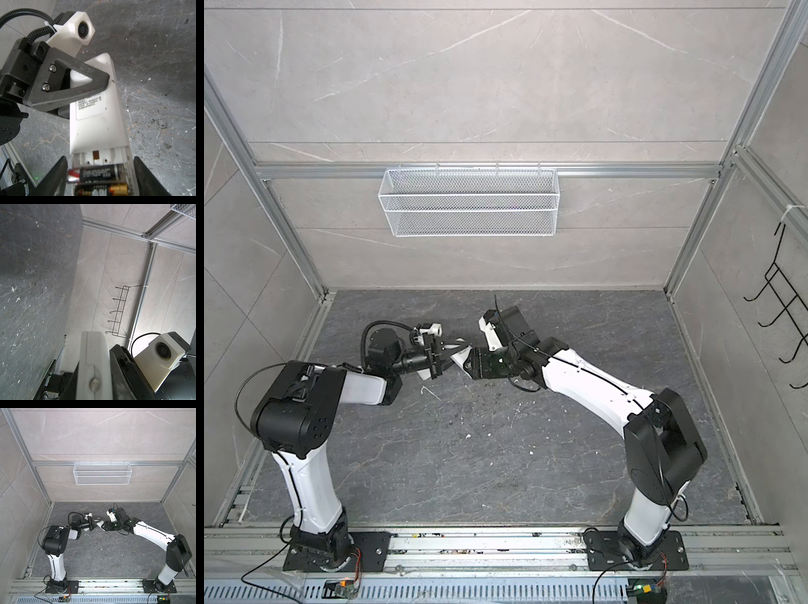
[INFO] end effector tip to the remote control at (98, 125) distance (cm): 2.9
